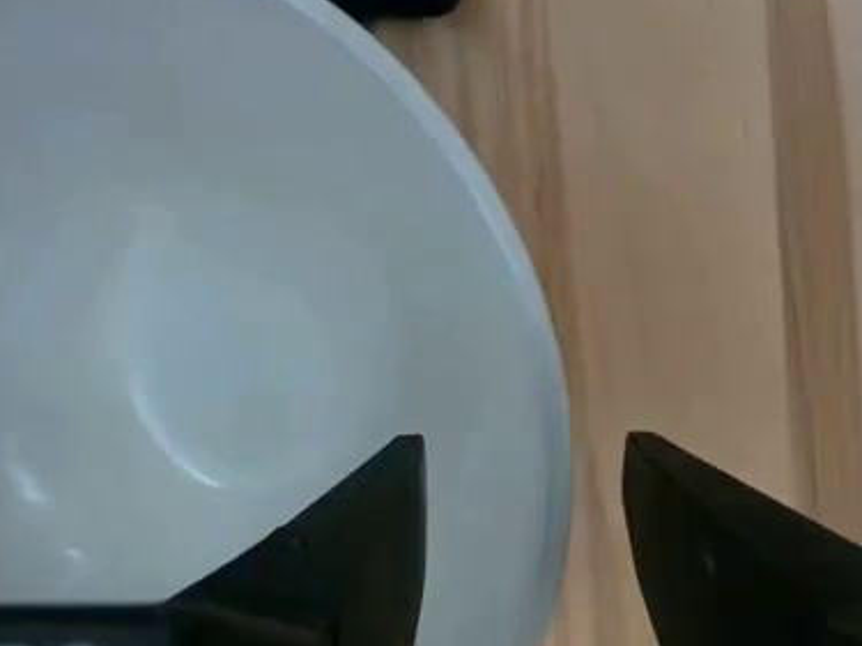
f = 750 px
I want to know how far the bowl at 129,270 is from the camera. In cm, please.
15.7
Measure the sideways offset of the bowl at 129,270 from the jaws. In cm, please.
left 8.1
Going by the picture from the wrist, should the gripper shift up or shift down to point at the bowl at 129,270?
up
